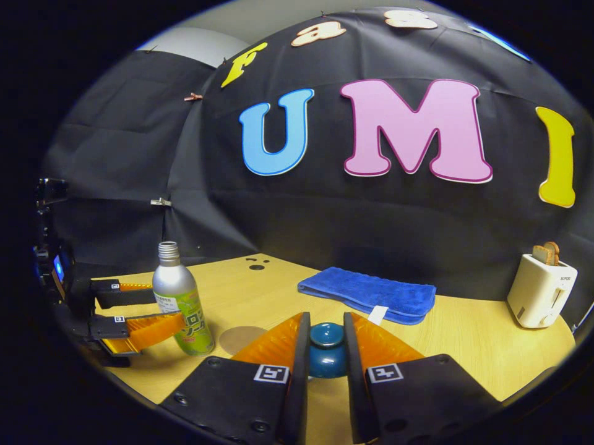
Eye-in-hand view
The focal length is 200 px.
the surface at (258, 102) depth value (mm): 608
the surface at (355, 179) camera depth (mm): 481
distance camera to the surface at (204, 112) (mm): 851
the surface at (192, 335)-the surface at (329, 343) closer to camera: surface at (329, 343)
